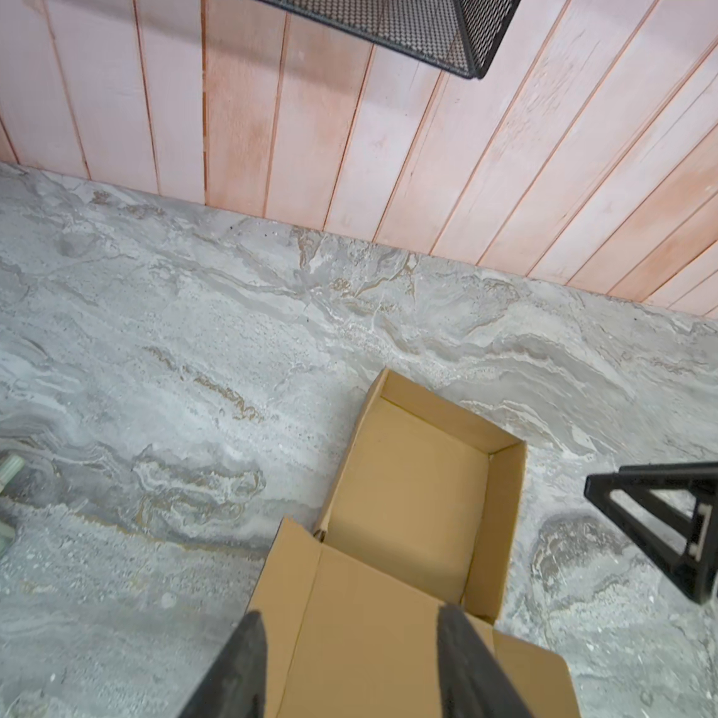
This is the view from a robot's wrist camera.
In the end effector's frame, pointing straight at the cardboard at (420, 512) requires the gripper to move down.
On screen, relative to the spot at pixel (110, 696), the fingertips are higher.
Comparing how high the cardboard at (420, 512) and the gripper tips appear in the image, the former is higher.
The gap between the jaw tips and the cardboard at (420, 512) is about 315 millimeters.
